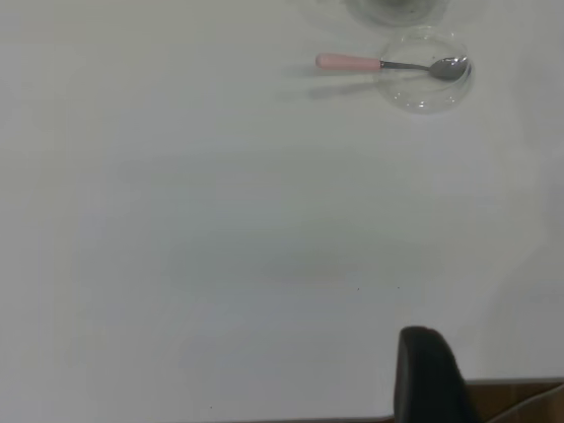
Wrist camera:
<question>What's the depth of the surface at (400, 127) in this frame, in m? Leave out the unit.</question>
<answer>0.555</answer>
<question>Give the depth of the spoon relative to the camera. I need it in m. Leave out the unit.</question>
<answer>0.552</answer>
